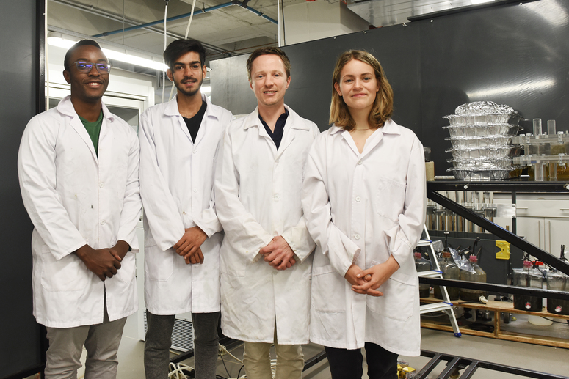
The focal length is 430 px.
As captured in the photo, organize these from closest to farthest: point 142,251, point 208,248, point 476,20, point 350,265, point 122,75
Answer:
1. point 350,265
2. point 208,248
3. point 476,20
4. point 142,251
5. point 122,75

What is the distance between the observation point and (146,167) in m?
1.84

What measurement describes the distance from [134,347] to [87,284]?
1.82 metres

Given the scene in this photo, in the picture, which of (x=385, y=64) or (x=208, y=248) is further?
(x=385, y=64)

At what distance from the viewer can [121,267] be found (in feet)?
5.72

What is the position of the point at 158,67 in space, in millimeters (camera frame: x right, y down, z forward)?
(-1423, -1381, 4833)

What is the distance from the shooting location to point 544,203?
3.97 m

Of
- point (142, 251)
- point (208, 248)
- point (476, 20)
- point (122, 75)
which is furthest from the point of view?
point (122, 75)

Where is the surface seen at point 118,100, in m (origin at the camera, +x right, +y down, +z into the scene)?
(-1.69, -0.91, 4.38)

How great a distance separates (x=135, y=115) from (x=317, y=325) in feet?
12.4

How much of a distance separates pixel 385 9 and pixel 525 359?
3.02 meters

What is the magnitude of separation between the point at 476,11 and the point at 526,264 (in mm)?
2054

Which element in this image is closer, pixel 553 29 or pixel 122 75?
pixel 553 29

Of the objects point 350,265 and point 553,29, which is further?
point 553,29

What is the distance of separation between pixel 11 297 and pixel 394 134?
5.85 feet

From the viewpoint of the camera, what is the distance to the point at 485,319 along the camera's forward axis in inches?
149

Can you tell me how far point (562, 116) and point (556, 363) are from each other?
71.1 inches

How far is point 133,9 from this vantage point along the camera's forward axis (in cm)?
515

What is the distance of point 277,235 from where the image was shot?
5.57 feet

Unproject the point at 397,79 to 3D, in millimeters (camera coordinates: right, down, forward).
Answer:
(718, -699, 2732)

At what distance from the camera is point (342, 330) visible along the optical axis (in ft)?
5.18

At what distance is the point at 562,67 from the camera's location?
2.19 meters

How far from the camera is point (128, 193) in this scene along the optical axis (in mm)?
1826
